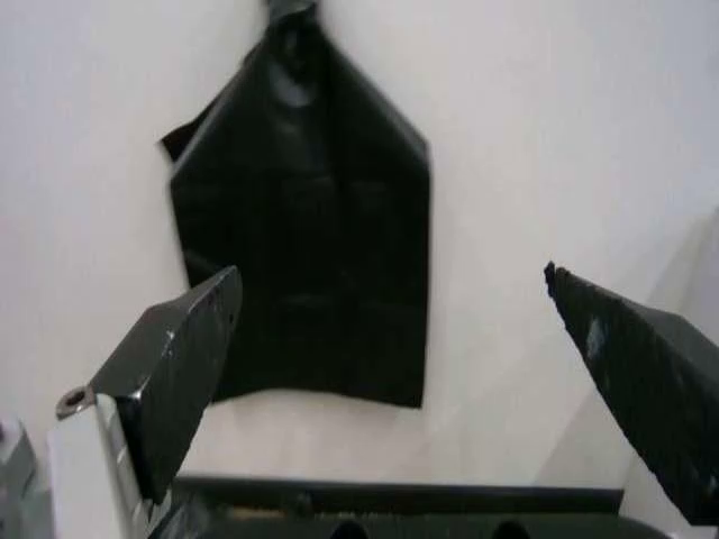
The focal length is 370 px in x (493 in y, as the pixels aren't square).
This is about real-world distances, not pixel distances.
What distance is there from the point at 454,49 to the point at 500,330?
27.6 centimetres

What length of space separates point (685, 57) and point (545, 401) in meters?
0.35

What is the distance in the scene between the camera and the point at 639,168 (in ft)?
1.36

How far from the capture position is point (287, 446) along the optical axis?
0.59 m

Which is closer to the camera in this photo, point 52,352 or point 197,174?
point 197,174

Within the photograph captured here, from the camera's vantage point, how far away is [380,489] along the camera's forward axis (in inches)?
23.57

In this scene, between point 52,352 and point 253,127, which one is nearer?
point 253,127

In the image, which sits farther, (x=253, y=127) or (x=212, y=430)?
(x=212, y=430)

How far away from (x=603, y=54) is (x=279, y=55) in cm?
34.3

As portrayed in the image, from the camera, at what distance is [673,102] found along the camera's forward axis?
39.0 centimetres

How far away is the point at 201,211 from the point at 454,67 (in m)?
0.31

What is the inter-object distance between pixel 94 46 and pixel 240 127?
0.580 feet

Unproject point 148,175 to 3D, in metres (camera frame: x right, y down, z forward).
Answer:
(-0.252, -0.089, 0.448)

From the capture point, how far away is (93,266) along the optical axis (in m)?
0.49

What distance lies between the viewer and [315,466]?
23.57 inches

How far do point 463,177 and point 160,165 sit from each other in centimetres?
36.7

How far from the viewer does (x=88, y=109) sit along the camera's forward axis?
423 mm

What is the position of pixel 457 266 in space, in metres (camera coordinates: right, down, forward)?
(0.133, -0.005, 0.463)

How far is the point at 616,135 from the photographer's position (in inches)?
15.91

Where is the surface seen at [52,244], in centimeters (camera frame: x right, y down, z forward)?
(-40.1, -2.8, 48.1)

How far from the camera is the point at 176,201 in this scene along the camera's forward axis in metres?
0.42
